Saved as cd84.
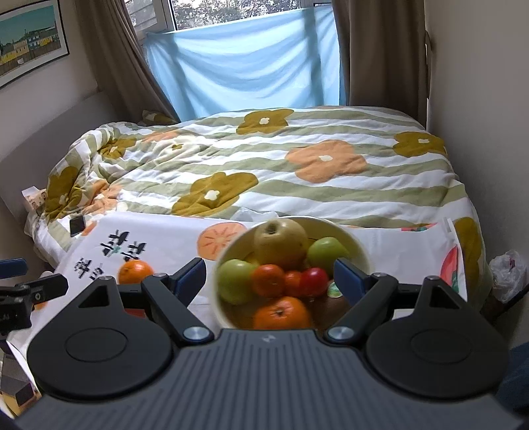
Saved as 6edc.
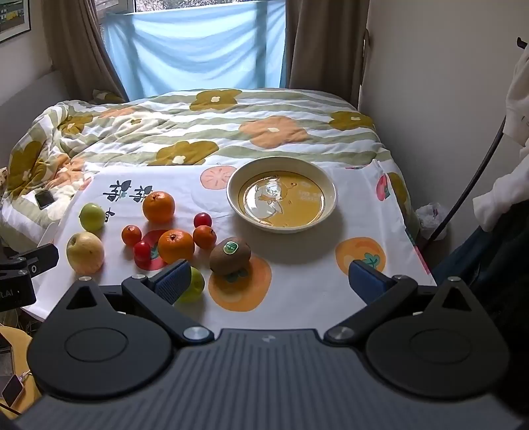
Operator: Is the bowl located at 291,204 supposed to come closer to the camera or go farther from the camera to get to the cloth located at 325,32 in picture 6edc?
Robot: farther
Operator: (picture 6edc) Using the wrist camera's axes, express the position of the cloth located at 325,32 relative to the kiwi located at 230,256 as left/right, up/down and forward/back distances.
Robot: 41 cm to the right, 114 cm up, 88 cm forward
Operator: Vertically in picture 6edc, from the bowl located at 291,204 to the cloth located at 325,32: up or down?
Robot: up
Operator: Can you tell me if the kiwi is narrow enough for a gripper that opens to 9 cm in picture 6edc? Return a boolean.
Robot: true
